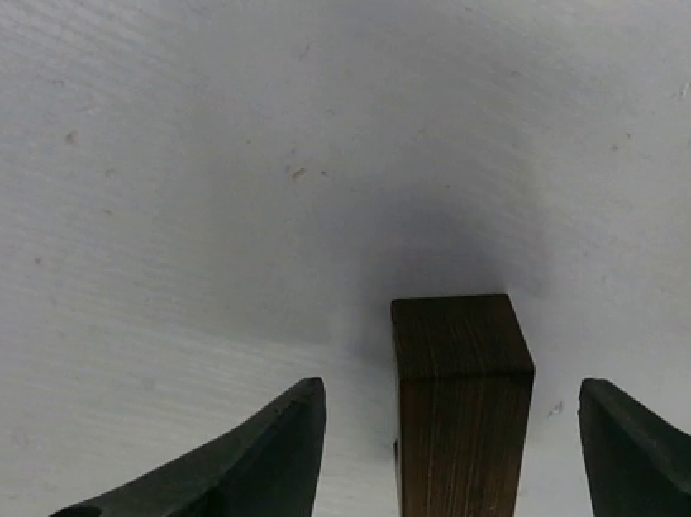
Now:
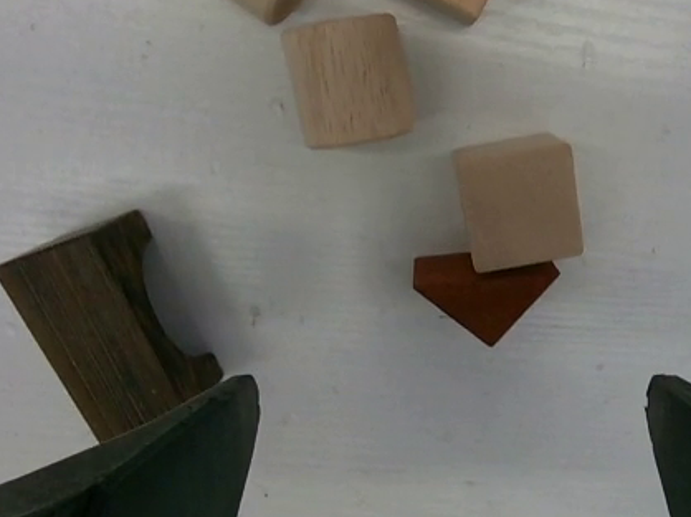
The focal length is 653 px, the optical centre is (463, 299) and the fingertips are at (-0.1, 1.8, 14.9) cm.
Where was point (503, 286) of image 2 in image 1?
out of view
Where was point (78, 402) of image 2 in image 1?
[408, 504]
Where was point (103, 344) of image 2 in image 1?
[472, 463]
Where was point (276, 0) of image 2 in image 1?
out of view
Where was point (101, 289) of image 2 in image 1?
[504, 423]
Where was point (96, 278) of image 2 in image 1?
[508, 415]
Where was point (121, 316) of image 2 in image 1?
[508, 446]
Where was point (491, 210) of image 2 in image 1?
out of view
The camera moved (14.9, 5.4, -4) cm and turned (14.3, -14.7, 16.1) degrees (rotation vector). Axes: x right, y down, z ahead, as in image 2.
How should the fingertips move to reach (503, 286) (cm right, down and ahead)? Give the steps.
Match in image 1: out of view, so can't triangulate
Estimated depth ≈ 17.2 cm
Right of the camera = (x − centre x) × depth ÷ focal length = (503 − 463) × 17.2 ÷ 653 = 1.1 cm
Down from the camera = (y − centre y) × depth ÷ focal length = (286 − 299) × 17.2 ÷ 653 = -0.3 cm
Offset = (right, down, depth) − fingertips = (1.1, -0.3, 17.2) − (-0.1, 1.8, 14.9) = (1.2, -2.1, 2.3) cm
If I closed now, would that point be between the fingertips? no
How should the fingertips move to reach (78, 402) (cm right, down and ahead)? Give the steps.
Match in image 1: (408, 504)
Lens distortion: small
Corrected for the turn = (408, 504) rotated by (-14.3, 14.7, -16.1) degrees = (673, 693)
Disparity in x = 673 − 78 = 595 px
Pixels from centre = 673 − 463 = 210 px
Depth = (focal length × move right − pixels from centre × move ahead) ÷ disparity = (653 × 14.9 − 210 × (-4)) ÷ 595 = (9729.7 − (-840)) ÷ 595 = 10569.7 ÷ 595 = 17.8 cm
Right of the camera = (x − centre x) × depth ÷ focal length = (78 − 463) × 17.8 ÷ 653 = -10.5 cm
Down from the camera = (y − centre y) × depth ÷ focal length = (402 − 299) × 17.8 ÷ 653 = 2.8 cm
Offset = (right, down, depth) − fingertips = (-10.5, 2.8, 17.8) − (-0.1, 1.8, 14.9) = (-10.4, 1.0, 2.9) cm
If I closed now, would that point be between the fingertips? no
